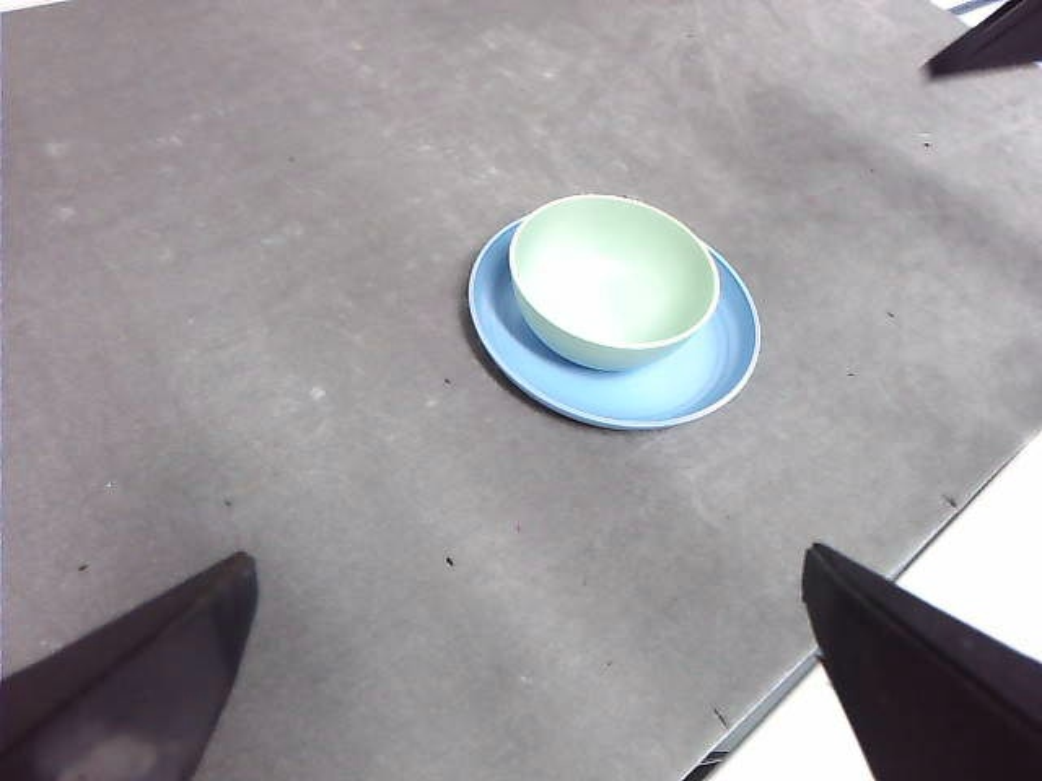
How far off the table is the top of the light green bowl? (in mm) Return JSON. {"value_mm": 52}
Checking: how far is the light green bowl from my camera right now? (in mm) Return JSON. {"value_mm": 548}
